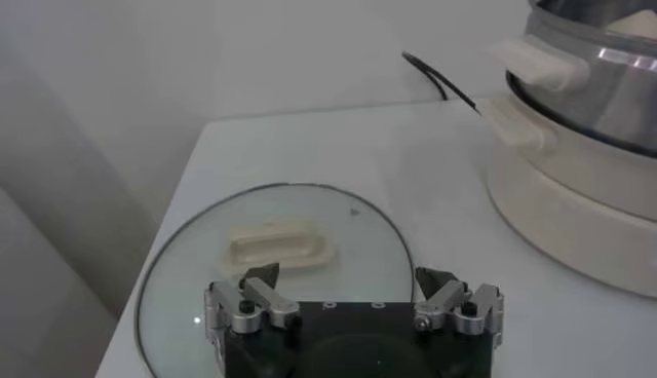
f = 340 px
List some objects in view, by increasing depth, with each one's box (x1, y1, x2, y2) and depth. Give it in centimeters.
- metal steamer pot: [498, 0, 657, 157]; 25.8 cm
- white electric cooking pot: [477, 93, 657, 297]; 30.4 cm
- glass pot lid: [134, 184, 415, 378]; 35.9 cm
- black power cord: [402, 51, 480, 114]; 58.4 cm

